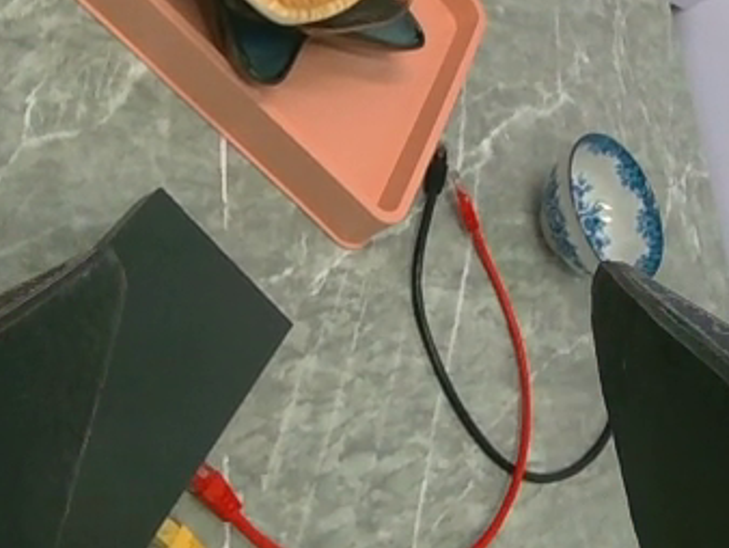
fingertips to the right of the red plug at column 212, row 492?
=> Yes.
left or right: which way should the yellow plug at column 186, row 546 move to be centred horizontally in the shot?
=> Right.
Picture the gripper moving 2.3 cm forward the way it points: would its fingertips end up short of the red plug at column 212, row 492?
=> Yes.
